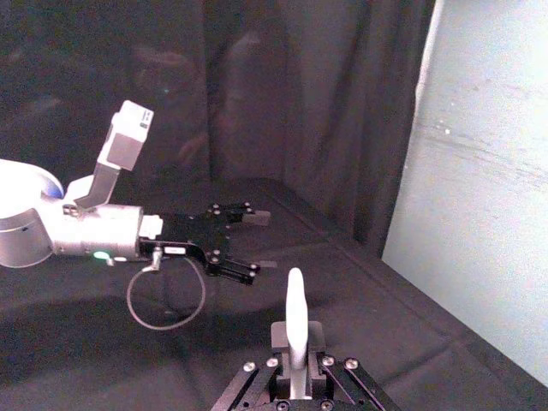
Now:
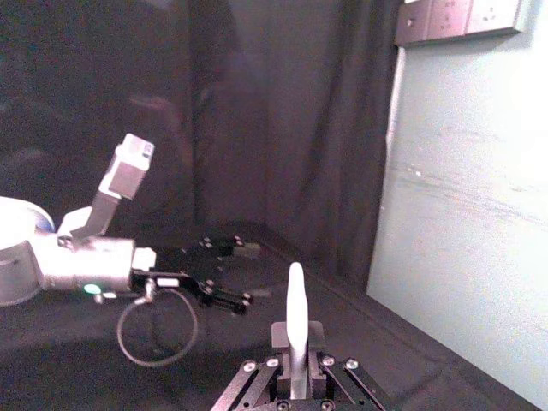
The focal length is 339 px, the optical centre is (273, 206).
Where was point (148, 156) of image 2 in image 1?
[146, 125]
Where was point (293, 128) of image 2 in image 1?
[314, 78]
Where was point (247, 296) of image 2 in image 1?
[254, 267]
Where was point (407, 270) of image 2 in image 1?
[426, 232]
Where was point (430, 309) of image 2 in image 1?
[446, 272]
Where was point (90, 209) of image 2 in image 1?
[92, 178]
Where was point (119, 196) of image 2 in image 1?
[118, 167]
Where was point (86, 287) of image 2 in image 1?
[95, 253]
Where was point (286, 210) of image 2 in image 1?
[304, 166]
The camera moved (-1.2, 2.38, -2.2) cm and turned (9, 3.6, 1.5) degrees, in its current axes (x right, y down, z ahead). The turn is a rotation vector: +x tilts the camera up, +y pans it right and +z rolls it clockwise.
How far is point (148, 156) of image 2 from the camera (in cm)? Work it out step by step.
Same point in image 1: (146, 125)
Lens distortion: small
Without the rotation = (146, 125) rotated by (-9, -3.6, -1.5) degrees = (123, 182)
Shift in y = 182 - 156 = 26 px
Pixels from centre = 182 - 206 = -24 px
Depth = (focal length * move down - pixels from centre * move ahead) / shift = (339 * 2.38 - (-24) * (-2.2)) / 26 = (806.82 - 52.8) / 26 = 754.02 / 26 = 29.0 cm
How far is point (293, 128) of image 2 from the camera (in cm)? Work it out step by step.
Same point in image 1: (314, 78)
Lens distortion: small
Without the rotation = (314, 78) rotated by (-9, -3.6, -1.5) degrees = (289, 136)
Shift in y = 136 - 128 = 8 px, too small to triangulate
Depth by eye ~ 86.9 cm
